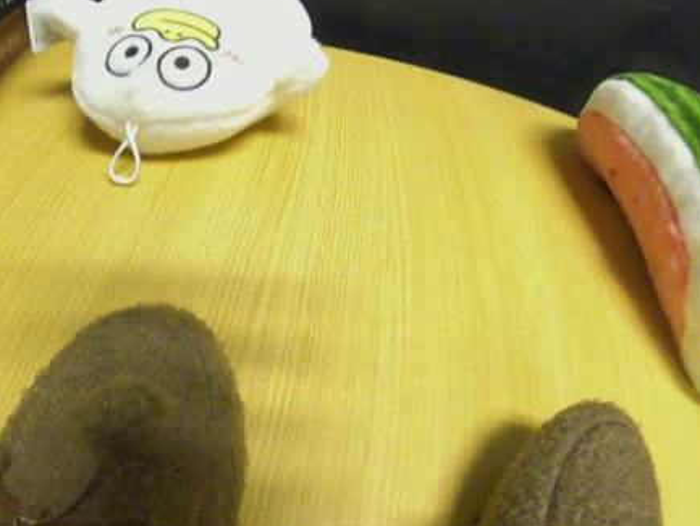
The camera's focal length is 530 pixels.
What depth does the camera see the spot at pixel 516,395 at?
[A] 3.1 centimeters [B] 6.2 centimeters [C] 12.3 centimeters [D] 24.3 centimeters
D
Which of these is closer to the viewer: the spot at pixel 584,486 or the white plush toy located at 189,57?
[A] the white plush toy located at 189,57 [B] the spot at pixel 584,486
B
camera to the spot at pixel 222,267 longer than camera to the spot at pixel 299,39?
[A] Yes [B] No
B
Which of the spot at pixel 468,475 and the round wooden table located at 401,254 is at the front, depth-wise?
[A] the round wooden table located at 401,254 [B] the spot at pixel 468,475
B
Check whether the distance from the camera to the spot at pixel 236,42 is below 50 centimeters.
[A] Yes [B] No
A
Quick one: depth of the spot at pixel 427,434?
[A] 21.6 centimeters [B] 14.0 centimeters
A
What's the straight distance from the spot at pixel 427,434 over to the spot at pixel 222,267?
[A] 26.9 centimeters [B] 13.8 centimeters [C] 102.6 centimeters [D] 52.6 centimeters
B
